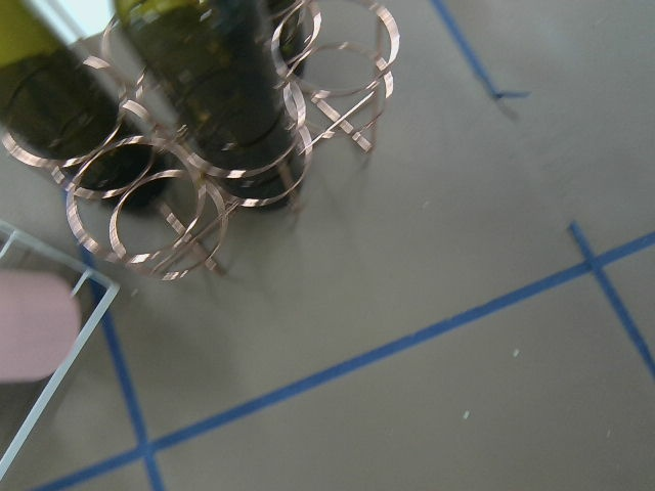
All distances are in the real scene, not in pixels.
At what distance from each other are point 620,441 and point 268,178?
33.8cm

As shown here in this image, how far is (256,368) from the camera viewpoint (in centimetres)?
38.8

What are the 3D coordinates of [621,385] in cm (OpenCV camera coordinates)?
(23.2, 10.8, 37.5)

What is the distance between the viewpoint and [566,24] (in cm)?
45.9

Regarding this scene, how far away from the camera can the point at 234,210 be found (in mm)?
421

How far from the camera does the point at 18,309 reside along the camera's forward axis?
29.3cm

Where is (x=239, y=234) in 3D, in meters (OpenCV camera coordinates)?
(-0.077, -0.012, 0.417)

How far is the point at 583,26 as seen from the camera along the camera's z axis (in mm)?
458

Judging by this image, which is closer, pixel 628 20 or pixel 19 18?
pixel 19 18

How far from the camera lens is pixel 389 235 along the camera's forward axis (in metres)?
0.412

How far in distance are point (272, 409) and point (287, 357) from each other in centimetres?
4.2

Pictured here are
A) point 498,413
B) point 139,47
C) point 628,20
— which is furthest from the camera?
point 628,20

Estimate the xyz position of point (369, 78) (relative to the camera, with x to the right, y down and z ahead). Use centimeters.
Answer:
(4.0, -16.1, 45.0)

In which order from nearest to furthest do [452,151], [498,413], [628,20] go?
[498,413] → [452,151] → [628,20]

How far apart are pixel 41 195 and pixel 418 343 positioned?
1.176 feet

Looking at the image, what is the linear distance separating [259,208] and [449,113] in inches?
7.69

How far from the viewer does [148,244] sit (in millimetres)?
416

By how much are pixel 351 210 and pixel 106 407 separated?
0.851 feet

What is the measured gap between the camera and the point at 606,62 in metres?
0.447

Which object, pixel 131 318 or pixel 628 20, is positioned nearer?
pixel 131 318

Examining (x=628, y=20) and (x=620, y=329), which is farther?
(x=628, y=20)

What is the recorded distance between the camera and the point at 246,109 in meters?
0.284

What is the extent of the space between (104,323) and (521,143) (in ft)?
1.300
